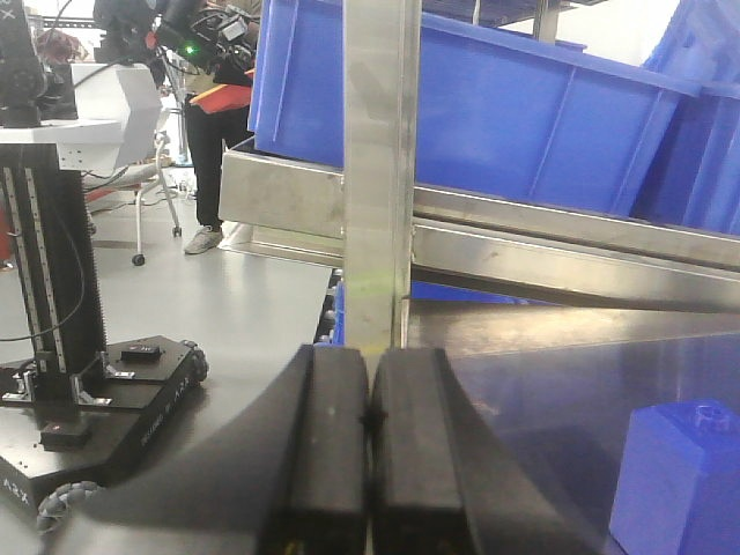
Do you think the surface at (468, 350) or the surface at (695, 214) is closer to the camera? The surface at (468, 350)
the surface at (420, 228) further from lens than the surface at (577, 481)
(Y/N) Y
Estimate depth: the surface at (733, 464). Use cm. ~26.6 centimetres
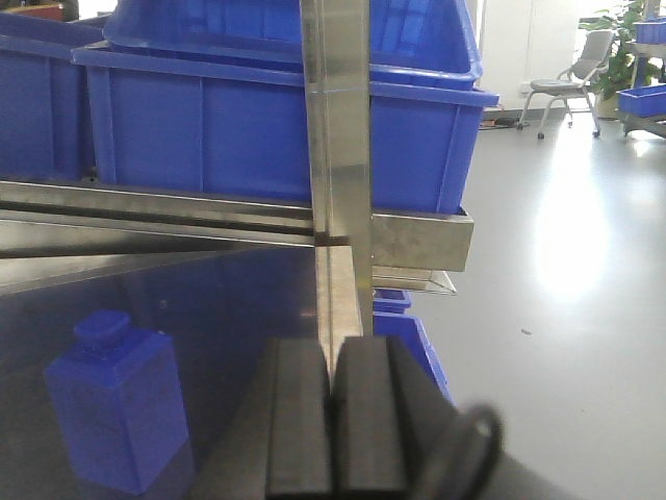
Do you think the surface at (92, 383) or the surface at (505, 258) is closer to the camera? The surface at (92, 383)
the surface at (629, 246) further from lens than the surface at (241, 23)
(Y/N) Y
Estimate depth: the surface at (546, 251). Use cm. ~211.0 centimetres
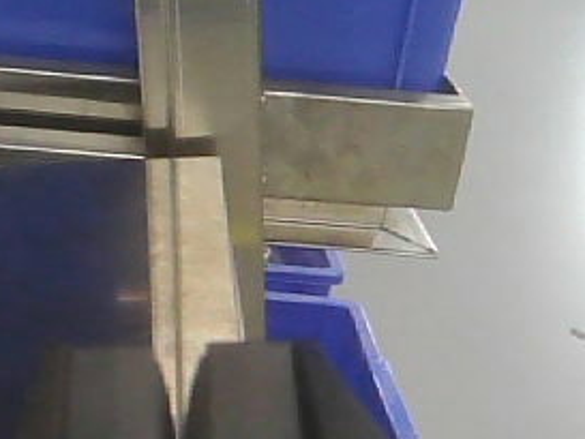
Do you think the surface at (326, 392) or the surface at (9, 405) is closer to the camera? The surface at (326, 392)
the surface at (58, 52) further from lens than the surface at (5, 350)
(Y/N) Y
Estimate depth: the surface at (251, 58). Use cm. ~53.6 centimetres
